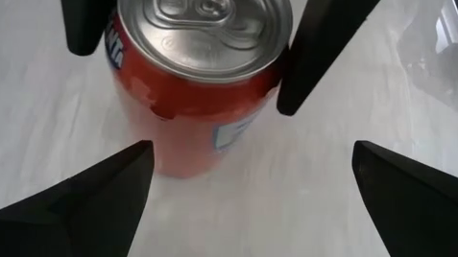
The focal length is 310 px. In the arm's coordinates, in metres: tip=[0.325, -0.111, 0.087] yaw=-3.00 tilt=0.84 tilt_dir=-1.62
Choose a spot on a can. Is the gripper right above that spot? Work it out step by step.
Can: pixel (202, 67)
Going straight down, the gripper lands at: (207, 198)
Offset right in the image ≈ -0.022 m
Offset up in the image ≈ 0.012 m
Image right, in the arm's axes = (cos(yaw), sin(yaw)) = (cos(-3.00), sin(-3.00)) = (-0.990, -0.141)
Image up, in the arm's axes = (-sin(yaw), cos(yaw)) = (0.141, -0.990)
Move = offset right × image right + offset up × image up = -0.022 × (-0.990, -0.141) + 0.012 × (0.141, -0.990) = (0.023, -0.009) m
Goal = tip + move = (0.325, -0.111) + (0.023, -0.009) = (0.348, -0.120) m
Length of the move = √(0.023² + (-0.009)²) = 0.025 m
Lined up (within 0.02 m)? 0.025 ≥ 0.02, so no
